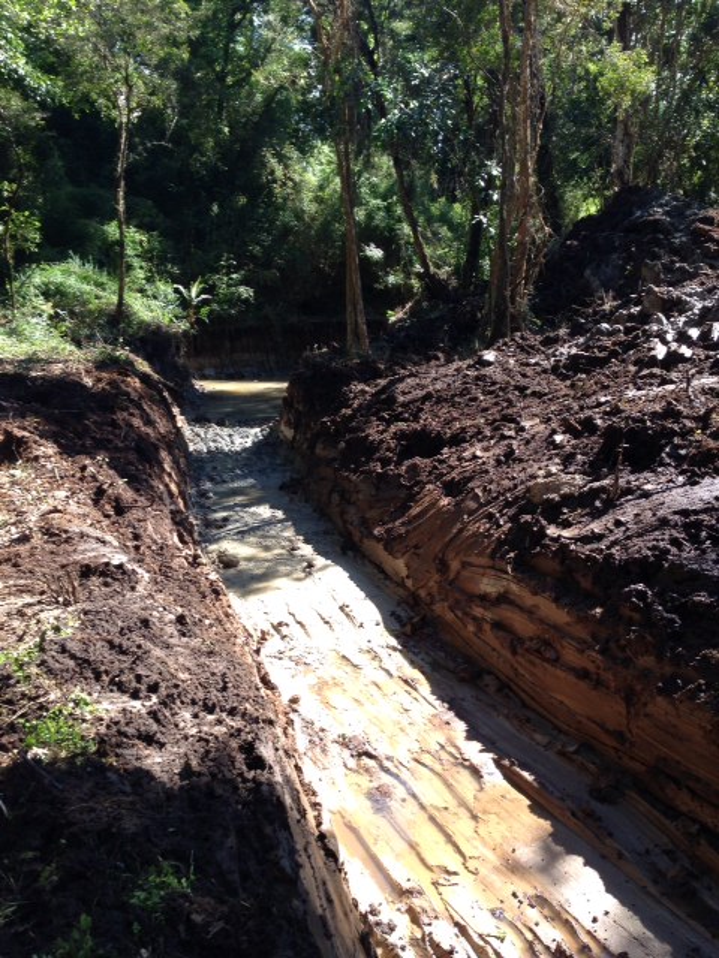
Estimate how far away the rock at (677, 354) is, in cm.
815.6
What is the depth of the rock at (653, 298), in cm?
980.5
